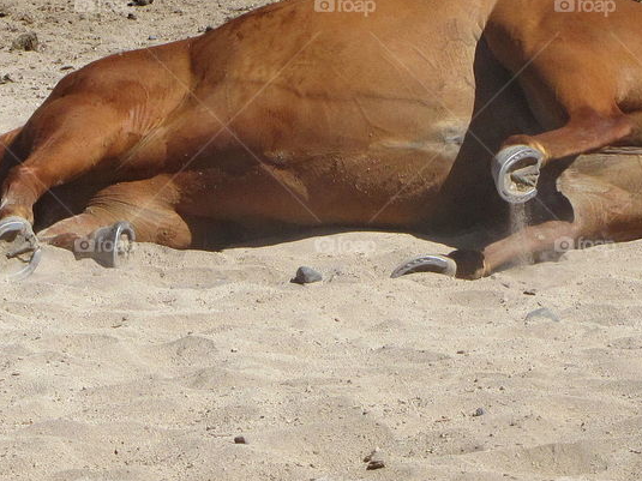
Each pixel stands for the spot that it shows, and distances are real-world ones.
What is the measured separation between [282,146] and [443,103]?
0.60m

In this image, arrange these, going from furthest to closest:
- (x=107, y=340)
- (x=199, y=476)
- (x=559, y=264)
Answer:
(x=559, y=264)
(x=107, y=340)
(x=199, y=476)

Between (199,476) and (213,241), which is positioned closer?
(199,476)

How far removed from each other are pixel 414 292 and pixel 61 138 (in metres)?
1.81

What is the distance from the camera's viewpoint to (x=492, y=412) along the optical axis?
7.58 m

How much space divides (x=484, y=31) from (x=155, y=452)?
423 centimetres

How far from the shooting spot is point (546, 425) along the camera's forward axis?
7368mm

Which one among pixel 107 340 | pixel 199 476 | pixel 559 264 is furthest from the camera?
pixel 559 264

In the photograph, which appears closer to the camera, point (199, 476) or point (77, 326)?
point (199, 476)

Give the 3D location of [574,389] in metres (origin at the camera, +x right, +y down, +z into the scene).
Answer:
(0.65, 0.38, 7.89)

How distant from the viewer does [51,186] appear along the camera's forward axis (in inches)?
439

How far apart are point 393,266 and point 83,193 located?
1644 millimetres

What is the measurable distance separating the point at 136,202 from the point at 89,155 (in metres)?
0.40

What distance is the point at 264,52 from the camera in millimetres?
11249

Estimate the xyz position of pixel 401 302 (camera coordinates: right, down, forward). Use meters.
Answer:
(0.25, 0.20, 9.63)

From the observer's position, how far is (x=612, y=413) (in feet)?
24.7

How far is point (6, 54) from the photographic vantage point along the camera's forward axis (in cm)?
1634

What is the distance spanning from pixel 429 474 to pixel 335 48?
4461mm

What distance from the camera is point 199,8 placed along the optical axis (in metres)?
18.0

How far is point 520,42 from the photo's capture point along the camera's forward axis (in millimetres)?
10835

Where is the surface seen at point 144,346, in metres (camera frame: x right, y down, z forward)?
(-0.50, 0.30, 8.78)

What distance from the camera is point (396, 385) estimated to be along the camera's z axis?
26.4 feet
